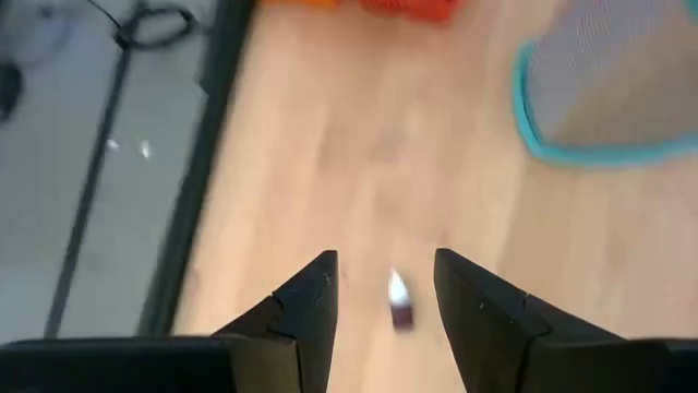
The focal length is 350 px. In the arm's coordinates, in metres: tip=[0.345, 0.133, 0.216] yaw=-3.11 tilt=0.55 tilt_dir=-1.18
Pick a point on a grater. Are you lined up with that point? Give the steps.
Grater: at (611, 87)
Spot straight below the gripper: (415, 259)
Offset right in the picture ≈ 0.118 m
Offset up in the picture ≈ 0.096 m
Picture right, in the arm's axes = (cos(yaw), sin(yaw)) = (cos(-3.11), sin(-3.11)) = (-1.000, -0.032)
Picture up, in the arm's axes = (-sin(yaw), cos(yaw)) = (0.032, -1.000)
Move = offset right × picture right + offset up × picture up = 0.118 × (-1.000, -0.032) + 0.096 × (0.032, -1.000) = (-0.115, -0.100) m
New position = tip + move = (0.345, 0.133) + (-0.115, -0.100) = (0.230, 0.033) m
Length of the move = √((-0.115)² + (-0.100)²) = 0.152 m
Lined up (within 0.02 m)? 0.152 ≥ 0.02, so no
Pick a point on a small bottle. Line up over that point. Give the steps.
Small bottle: at (400, 304)
Spot straight below the gripper: (415, 259)
Offset right in the picture ≈ -0.013 m
Offset up in the picture ≈ -0.038 m
Picture right, in the arm's axes = (cos(yaw), sin(yaw)) = (cos(-3.11), sin(-3.11)) = (-1.000, -0.032)
Picture up, in the arm's axes = (-sin(yaw), cos(yaw)) = (0.032, -1.000)
Move = offset right × picture right + offset up × picture up = -0.013 × (-1.000, -0.032) + (-0.038) × (0.032, -1.000) = (0.012, 0.038) m
New position = tip + move = (0.345, 0.133) + (0.012, 0.038) = (0.357, 0.171) m
Length of the move = √(0.012² + 0.038²) = 0.040 m
Already lined up (within 0.02 m)? 0.040 ≥ 0.02, so no
